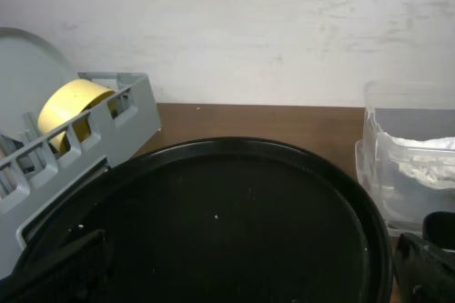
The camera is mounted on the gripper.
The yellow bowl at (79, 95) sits 398 millimetres from the gripper's fingertips.
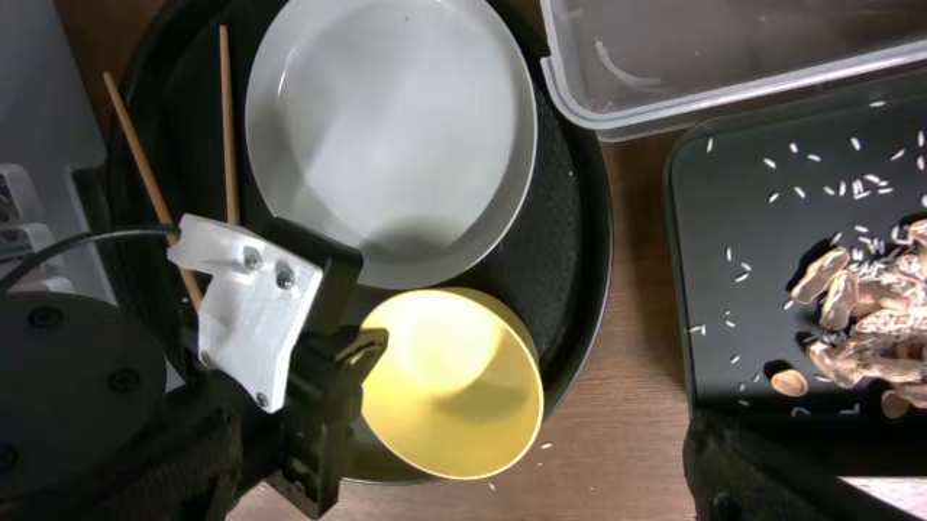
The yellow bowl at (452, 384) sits 233 millimetres from the gripper's fingertips.
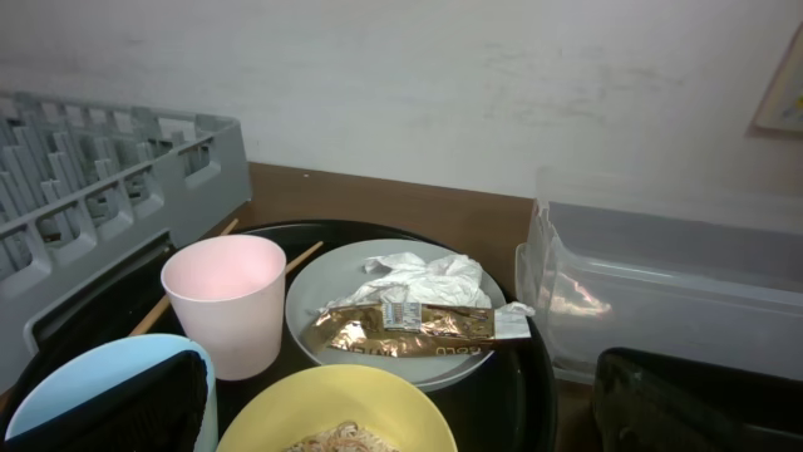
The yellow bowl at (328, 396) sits 176 millimetres from the gripper's fingertips.
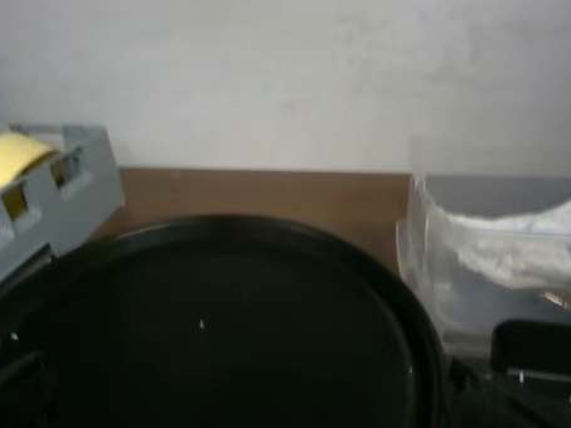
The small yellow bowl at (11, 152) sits 398 millimetres from the gripper's fingertips.
